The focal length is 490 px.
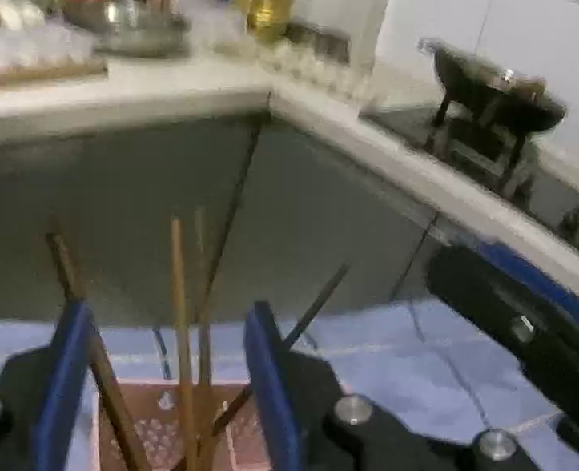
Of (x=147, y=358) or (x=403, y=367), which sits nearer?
(x=147, y=358)

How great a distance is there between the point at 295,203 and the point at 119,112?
0.39 meters

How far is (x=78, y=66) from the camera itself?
627mm

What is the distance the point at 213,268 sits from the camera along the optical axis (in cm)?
108.6

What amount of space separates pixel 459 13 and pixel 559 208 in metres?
0.60

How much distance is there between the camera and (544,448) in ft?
1.58

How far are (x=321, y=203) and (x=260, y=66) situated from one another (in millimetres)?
313

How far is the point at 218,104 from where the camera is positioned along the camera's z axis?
791 millimetres

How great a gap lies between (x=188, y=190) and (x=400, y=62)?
0.74 meters

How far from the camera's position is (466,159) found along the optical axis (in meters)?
0.84

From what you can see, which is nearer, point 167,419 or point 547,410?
point 167,419

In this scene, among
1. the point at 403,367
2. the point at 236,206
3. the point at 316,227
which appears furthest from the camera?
the point at 236,206

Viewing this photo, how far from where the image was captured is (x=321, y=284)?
929mm

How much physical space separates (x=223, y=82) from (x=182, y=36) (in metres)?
0.16

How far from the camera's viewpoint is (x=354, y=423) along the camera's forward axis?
7.9 centimetres

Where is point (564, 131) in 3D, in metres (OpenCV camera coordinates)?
(0.690, -0.230, 1.061)

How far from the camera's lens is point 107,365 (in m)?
0.24

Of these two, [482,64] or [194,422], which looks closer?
[194,422]

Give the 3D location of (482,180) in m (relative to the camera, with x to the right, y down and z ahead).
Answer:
(0.328, -0.084, 0.782)

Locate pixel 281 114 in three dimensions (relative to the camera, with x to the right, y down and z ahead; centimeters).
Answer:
(-1.0, -21.9, 88.1)

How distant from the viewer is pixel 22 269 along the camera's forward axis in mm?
636

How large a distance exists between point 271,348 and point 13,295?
26.57 inches

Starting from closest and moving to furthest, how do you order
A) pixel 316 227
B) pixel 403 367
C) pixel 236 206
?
pixel 403 367, pixel 316 227, pixel 236 206
